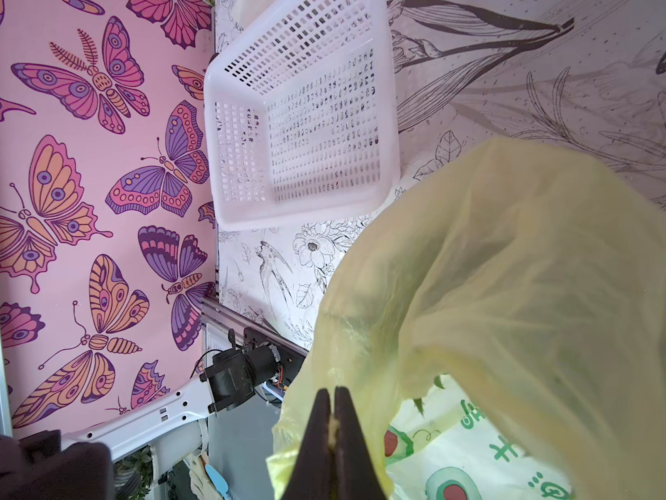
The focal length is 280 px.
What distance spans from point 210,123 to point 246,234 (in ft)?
0.738

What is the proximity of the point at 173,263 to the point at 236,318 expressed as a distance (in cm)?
21.5

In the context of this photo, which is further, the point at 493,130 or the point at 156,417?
the point at 156,417

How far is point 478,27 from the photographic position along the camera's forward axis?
0.307m

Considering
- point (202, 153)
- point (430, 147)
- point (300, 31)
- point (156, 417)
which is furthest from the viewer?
point (202, 153)

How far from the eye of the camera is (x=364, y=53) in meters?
0.394

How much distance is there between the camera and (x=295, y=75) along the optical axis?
18.37 inches

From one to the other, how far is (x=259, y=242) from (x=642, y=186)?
55.5cm

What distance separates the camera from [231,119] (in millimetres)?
508

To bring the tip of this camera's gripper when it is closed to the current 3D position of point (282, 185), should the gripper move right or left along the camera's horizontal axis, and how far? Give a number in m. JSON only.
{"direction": "left", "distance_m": 0.096}

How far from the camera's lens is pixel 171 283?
0.724 m

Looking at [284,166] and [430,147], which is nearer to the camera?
[430,147]

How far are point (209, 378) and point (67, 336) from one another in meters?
0.361

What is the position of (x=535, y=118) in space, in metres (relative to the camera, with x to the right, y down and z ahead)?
(0.205, -0.124, 0.284)

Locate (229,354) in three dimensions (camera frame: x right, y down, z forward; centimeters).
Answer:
(-19.8, 18.5, 53.7)

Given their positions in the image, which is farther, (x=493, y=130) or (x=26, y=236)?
(x=26, y=236)

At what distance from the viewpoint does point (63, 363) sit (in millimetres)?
581

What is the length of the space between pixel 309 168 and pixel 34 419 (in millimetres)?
718

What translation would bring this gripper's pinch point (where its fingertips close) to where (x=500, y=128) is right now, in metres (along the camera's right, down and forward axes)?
(0.182, -0.171, 0.207)

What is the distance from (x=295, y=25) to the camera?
38.0cm

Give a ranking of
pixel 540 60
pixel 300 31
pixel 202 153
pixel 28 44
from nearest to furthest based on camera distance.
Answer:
1. pixel 540 60
2. pixel 300 31
3. pixel 28 44
4. pixel 202 153

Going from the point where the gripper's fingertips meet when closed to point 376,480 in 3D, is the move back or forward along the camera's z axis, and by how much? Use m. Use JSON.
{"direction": "back", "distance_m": 0.034}

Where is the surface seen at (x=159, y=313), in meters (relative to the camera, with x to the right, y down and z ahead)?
(-0.441, 0.150, 0.713)

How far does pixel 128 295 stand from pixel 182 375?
0.267m

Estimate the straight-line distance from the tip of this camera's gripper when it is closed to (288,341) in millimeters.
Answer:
499

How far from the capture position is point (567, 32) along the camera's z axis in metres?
0.262

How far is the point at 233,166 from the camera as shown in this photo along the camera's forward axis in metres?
0.511
